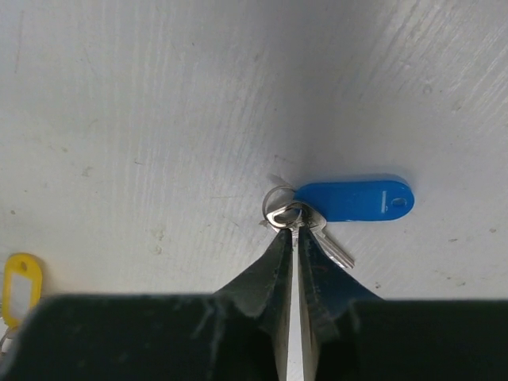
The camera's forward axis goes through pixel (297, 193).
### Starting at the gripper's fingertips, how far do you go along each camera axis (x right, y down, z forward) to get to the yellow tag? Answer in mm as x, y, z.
-160, 36, 49

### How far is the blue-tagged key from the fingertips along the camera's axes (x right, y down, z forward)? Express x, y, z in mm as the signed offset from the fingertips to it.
32, -15, -11

